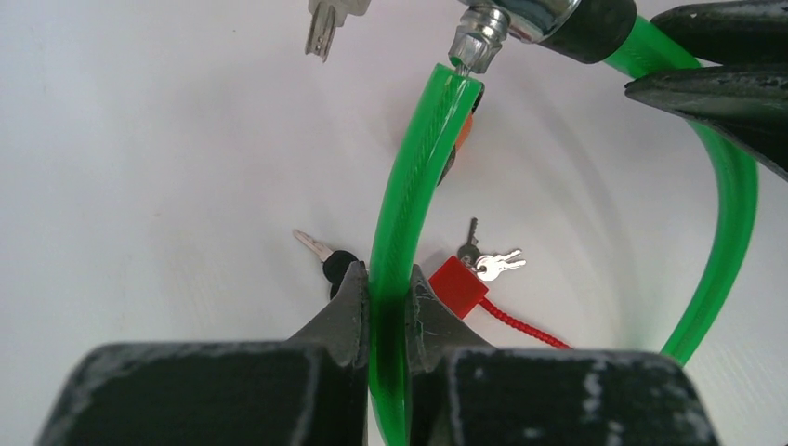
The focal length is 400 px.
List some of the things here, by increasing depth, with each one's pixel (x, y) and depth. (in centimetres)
1. black key: [335, 264], 25.1 cm
2. silver key: [488, 268], 25.7 cm
3. silver key: [468, 253], 25.9 cm
4. silver key: [321, 250], 26.1 cm

